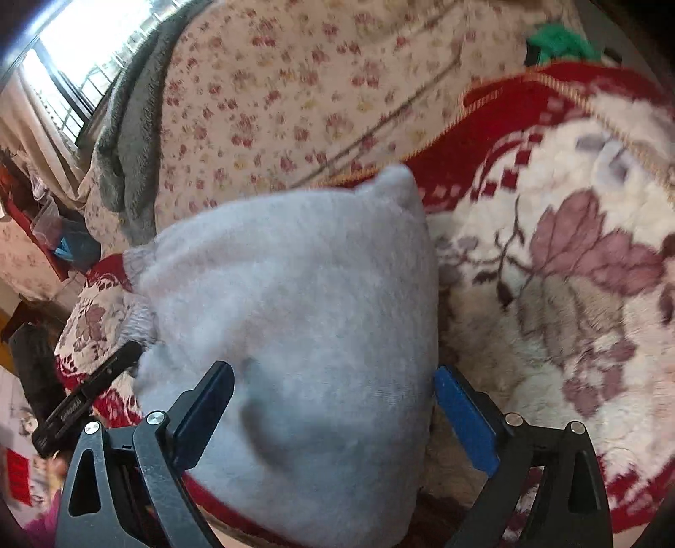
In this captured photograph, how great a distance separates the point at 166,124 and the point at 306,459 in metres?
0.695

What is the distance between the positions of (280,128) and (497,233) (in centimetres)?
39.2

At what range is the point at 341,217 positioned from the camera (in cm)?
13.3

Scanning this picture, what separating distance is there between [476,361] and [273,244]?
0.554ft

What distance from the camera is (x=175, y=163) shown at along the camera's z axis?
0.485 m

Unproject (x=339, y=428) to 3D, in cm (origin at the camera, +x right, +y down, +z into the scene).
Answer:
(0.2, 5.8, 9.7)

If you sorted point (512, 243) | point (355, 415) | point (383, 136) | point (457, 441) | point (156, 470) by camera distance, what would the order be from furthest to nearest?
point (383, 136), point (512, 243), point (457, 441), point (355, 415), point (156, 470)

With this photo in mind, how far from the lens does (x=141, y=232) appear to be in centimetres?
56.2

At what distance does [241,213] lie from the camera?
15.2 cm

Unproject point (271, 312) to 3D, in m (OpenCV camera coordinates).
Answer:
(-0.029, 0.011, 0.120)

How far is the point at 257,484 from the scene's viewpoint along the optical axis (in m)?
0.089

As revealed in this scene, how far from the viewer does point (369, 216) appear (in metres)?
0.136

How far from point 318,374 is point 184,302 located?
4.09 inches

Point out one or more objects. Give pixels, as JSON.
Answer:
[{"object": "window", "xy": [85, 47]}]

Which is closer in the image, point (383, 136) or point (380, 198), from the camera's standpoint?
point (380, 198)

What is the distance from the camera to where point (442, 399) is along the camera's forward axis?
4.04 inches

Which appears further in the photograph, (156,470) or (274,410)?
(274,410)

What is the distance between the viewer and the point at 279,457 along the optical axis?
0.311 feet
